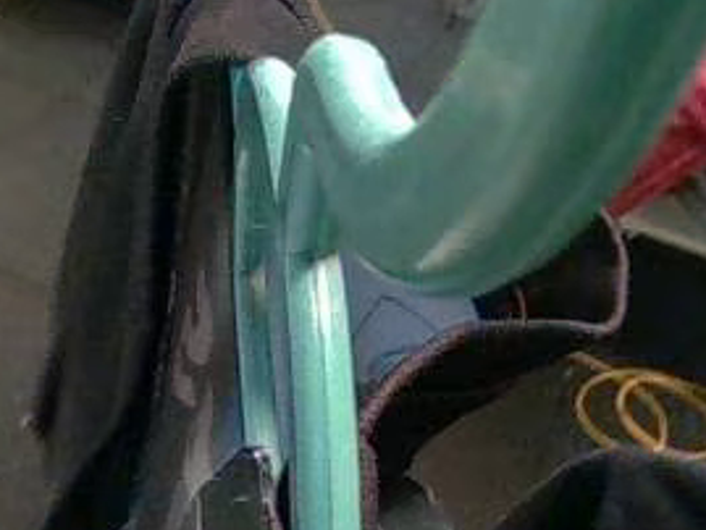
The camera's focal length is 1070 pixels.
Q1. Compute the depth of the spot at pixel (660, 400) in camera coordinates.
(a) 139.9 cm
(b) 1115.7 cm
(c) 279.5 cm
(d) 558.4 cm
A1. a

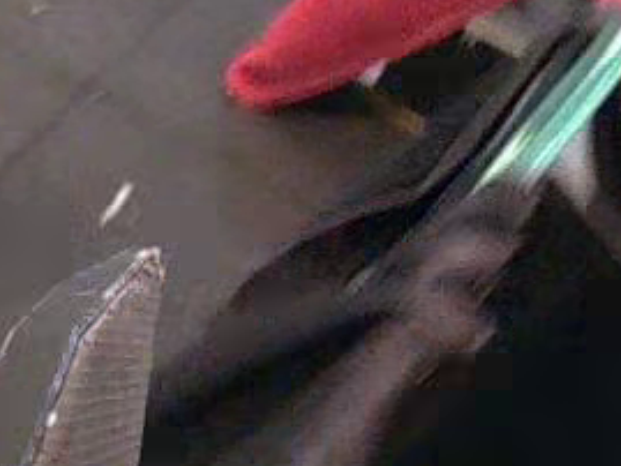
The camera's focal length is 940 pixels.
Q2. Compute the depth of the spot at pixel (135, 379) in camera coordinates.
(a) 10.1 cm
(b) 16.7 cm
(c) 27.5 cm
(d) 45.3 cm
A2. a

